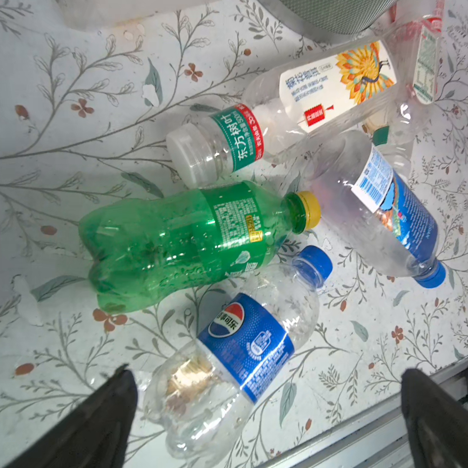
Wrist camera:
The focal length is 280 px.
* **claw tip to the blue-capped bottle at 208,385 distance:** 87 mm.
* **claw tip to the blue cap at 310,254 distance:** 140 mm.
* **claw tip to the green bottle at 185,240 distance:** 92 mm.
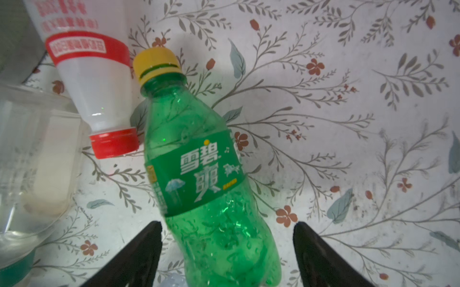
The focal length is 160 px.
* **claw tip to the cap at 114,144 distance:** 97 mm.
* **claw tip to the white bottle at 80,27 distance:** 144 mm.
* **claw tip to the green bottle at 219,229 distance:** 11 mm.
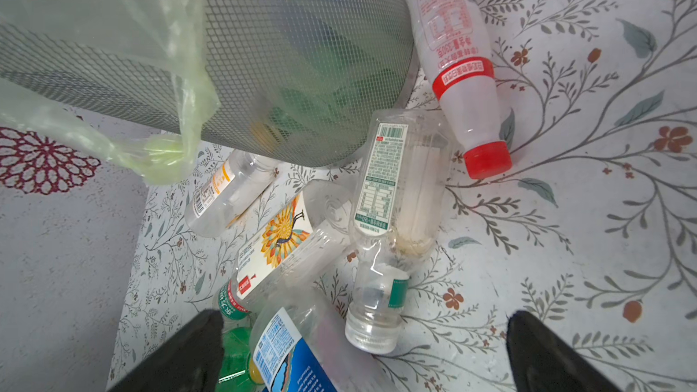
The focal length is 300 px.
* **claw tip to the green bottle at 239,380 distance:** 253 mm.
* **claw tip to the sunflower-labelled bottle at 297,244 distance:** 152 mm.
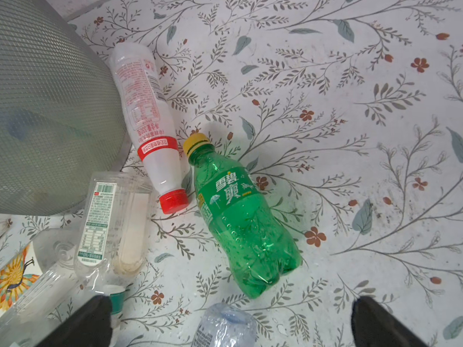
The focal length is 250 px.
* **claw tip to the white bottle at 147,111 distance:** 238 mm.
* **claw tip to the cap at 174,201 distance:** 189 mm.
